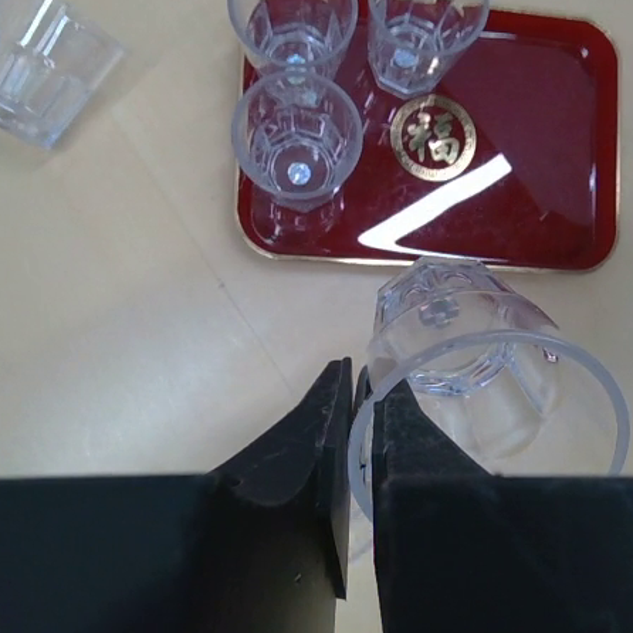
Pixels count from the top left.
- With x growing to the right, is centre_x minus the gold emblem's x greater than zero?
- No
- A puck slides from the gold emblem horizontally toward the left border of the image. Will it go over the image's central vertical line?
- Yes
